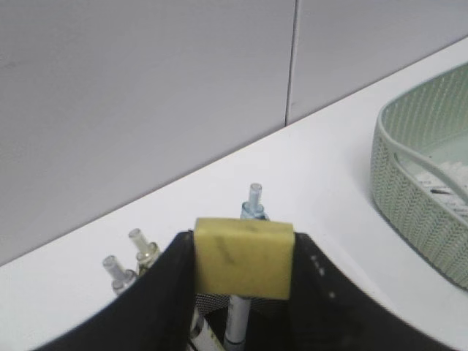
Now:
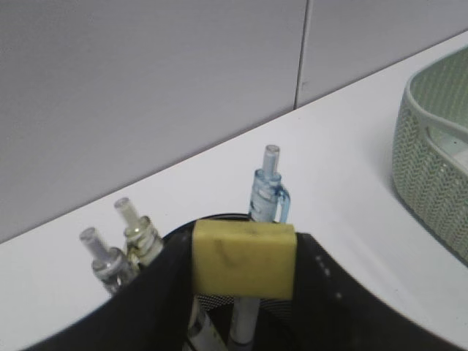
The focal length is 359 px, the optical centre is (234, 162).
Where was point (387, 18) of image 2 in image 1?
[368, 41]
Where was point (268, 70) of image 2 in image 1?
[258, 94]
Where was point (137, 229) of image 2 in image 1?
[147, 254]
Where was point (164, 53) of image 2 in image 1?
[164, 87]
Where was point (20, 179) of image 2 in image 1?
[38, 201]
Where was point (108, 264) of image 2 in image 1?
[125, 284]
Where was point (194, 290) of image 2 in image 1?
on the gripper
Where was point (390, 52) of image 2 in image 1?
[373, 70]
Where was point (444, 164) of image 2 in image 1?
[411, 185]
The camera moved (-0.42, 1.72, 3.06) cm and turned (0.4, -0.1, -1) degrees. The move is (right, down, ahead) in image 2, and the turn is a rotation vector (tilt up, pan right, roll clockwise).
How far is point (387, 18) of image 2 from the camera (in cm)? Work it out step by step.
In image 1: (368, 41)
Lens distortion: small
Without the rotation = (368, 41) rotated by (-0.4, 0.1, 1) degrees = (370, 46)
Parallax in y = 46 - 18 = 28 px
Pixels from centre = 46 - 162 = -116 px
Depth = (focal length * move down - pixels from centre * move ahead) / parallax = (359 * 1.72 - (-116) * 3.06) / 28 = (617.48 - (-354.96)) / 28 = 972.44 / 28 = 34.7 cm
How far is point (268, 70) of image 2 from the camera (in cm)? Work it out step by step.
In image 1: (258, 94)
Lens distortion: small
Without the rotation = (258, 94) rotated by (-0.4, 0.1, 1) degrees = (260, 97)
Parallax in y = 97 - 70 = 27 px
Pixels from centre = 97 - 162 = -65 px
Depth = (focal length * move down - pixels from centre * move ahead) / parallax = (359 * 1.72 - (-65) * 3.06) / 27 = (617.48 - (-198.9)) / 27 = 816.38 / 27 = 30.2 cm
